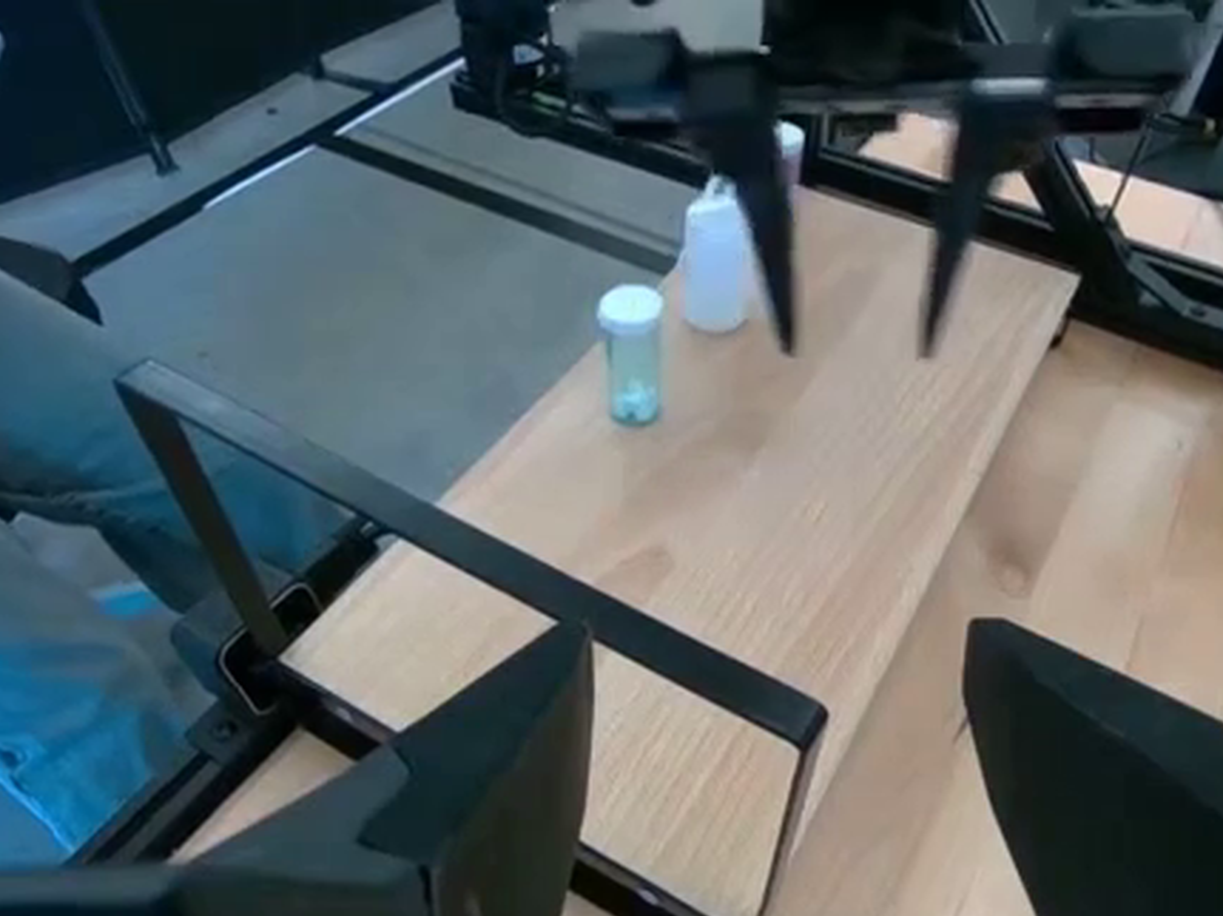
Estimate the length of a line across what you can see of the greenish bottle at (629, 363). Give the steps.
Physical span ≈ 6.4 cm
Edge pixels: (629, 285), (629, 425)
Span in pixels = 425 − 285 = 140 px
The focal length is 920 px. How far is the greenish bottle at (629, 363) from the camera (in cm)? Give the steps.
Depth = focal length × physical span / span in pixels = 920 × 6.4 / 140 = 42.1 cm
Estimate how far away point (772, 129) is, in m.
0.281
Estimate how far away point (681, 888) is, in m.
0.287
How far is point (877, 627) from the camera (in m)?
0.356
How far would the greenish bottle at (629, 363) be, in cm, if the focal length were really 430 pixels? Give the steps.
Depth = focal length × physical span / span in pixels = 430 × 6.4 / 140 = 19.7 cm
